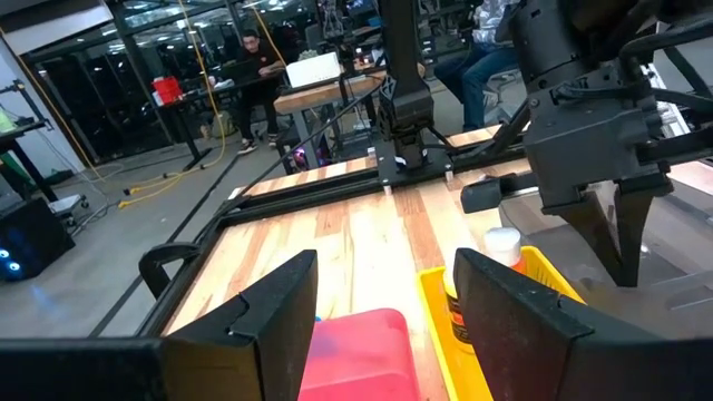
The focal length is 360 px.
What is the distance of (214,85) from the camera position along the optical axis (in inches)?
145.86

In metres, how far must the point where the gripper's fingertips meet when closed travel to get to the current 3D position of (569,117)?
0.16

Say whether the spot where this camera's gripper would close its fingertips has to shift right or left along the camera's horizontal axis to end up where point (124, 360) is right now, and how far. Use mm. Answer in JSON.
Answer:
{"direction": "left", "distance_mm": 33}

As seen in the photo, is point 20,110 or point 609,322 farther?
point 20,110

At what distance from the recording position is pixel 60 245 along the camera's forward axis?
3.10 m

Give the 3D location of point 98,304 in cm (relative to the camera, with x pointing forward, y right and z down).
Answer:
(223.7, -163.1, 63.1)

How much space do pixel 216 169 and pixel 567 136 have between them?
13.900 feet

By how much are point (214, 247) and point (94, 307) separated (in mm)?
2192

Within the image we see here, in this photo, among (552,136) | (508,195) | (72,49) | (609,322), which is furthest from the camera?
(72,49)

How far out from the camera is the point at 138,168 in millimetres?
4721

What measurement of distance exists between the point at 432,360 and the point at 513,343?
0.27 m

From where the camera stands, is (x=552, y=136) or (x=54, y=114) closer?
(x=552, y=136)

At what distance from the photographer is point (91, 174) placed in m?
4.79

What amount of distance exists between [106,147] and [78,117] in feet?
1.54

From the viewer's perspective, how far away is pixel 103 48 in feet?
14.23

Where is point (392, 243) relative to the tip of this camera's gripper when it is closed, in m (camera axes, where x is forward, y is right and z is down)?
(0.383, 0.036, 0.035)

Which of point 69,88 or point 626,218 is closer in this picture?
point 626,218

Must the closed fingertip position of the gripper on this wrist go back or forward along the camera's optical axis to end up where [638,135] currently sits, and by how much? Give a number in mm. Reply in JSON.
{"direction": "forward", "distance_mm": 72}

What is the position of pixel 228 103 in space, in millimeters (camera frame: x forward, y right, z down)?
(3907, -1410, -1097)

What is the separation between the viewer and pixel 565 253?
390 mm

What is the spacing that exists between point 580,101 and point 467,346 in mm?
209

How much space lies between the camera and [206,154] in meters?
4.56

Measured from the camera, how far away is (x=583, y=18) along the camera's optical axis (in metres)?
0.20

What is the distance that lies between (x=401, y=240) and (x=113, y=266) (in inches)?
112.69

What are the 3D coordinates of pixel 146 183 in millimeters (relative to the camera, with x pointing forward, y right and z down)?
(4137, -2450, -239)

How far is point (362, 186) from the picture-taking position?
642mm

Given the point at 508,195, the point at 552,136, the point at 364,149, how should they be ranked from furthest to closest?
the point at 364,149
the point at 508,195
the point at 552,136
